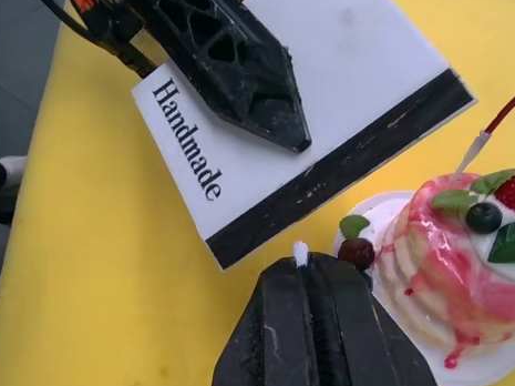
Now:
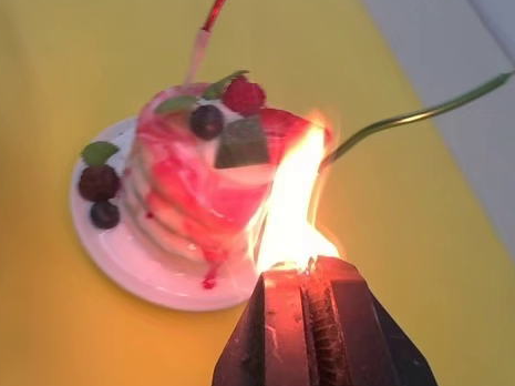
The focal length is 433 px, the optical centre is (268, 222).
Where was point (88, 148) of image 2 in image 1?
[344, 220]
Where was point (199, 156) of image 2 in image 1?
[473, 249]
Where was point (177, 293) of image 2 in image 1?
hidden
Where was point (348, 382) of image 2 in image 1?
on the gripper
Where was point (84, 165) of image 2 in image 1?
[342, 236]
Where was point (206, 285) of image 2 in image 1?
[448, 364]
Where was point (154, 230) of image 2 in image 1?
[410, 306]
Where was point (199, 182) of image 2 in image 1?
[471, 273]
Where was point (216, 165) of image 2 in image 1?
[489, 259]
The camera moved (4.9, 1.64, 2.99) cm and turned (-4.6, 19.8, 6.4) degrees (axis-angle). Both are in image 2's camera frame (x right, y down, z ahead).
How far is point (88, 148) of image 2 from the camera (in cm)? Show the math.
In image 1: (344, 220)
Lens distortion: small
Without the rotation = (344, 220) rotated by (4.6, -19.8, -6.4) degrees = (190, 185)
Disparity in x = 190 - 88 = 102 px
Pixels from centre = 190 - 268 = -78 px
Depth = (focal length * move right - pixels from centre * move ahead) / disparity = (433 * 4.9 - (-78) * 2.99) / 102 = (2121.7 - (-233.22)) / 102 = 2354.92 / 102 = 23.1 cm
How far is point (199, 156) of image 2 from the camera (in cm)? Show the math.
In image 1: (473, 249)
Lens distortion: small
Without the rotation = (473, 249) rotated by (4.6, -19.8, -6.4) degrees = (310, 200)
Disparity in x = 310 - 199 = 111 px
Pixels from centre = 310 - 268 = 42 px
Depth = (focal length * move right - pixels from centre * move ahead) / disparity = (433 * 4.9 - 42 * 2.99) / 111 = (2121.7 - 125.58) / 111 = 1996.12 / 111 = 18.0 cm
